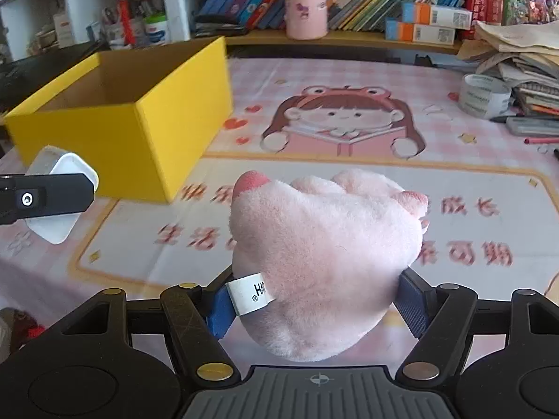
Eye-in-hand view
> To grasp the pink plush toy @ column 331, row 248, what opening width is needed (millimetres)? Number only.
62
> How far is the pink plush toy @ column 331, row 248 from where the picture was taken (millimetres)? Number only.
113
